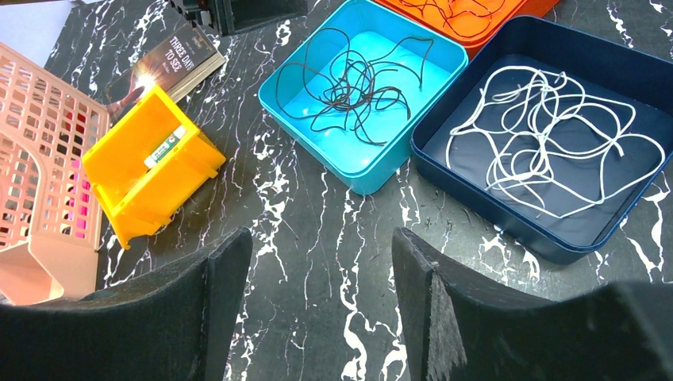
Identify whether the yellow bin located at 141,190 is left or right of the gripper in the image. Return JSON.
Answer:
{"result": "left"}
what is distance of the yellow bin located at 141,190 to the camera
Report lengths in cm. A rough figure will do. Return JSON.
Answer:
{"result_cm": 40}
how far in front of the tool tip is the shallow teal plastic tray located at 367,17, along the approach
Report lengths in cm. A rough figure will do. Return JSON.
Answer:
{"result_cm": 38}
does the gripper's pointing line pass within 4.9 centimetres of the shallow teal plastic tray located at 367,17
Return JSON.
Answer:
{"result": false}
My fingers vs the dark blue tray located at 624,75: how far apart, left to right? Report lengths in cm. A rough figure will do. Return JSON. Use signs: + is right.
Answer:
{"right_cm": 28}
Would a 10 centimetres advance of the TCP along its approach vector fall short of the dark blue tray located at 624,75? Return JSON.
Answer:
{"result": true}
